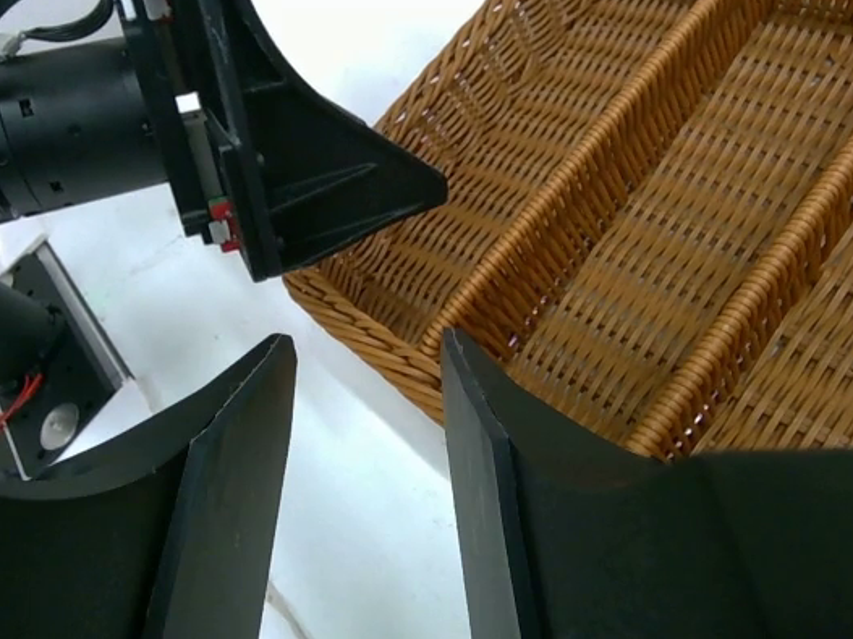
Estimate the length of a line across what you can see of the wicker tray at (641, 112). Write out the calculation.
Physical size ≈ 19.5 cm
Edges: (466, 27), (833, 243)
Apparent size = √((833 − 466)² + (243 − 27)²) = 426 px
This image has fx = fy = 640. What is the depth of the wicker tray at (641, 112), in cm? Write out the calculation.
Depth = focal length × physical size / apparent size = 640 × 19.5 / 426 = 29.3 cm
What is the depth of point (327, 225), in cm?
23.2
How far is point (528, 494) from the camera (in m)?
0.058
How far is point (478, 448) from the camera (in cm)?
8.5
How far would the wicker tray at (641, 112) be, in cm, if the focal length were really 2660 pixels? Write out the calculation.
Depth = focal length × physical size / apparent size = 2660 × 19.5 / 426 = 121.8 cm
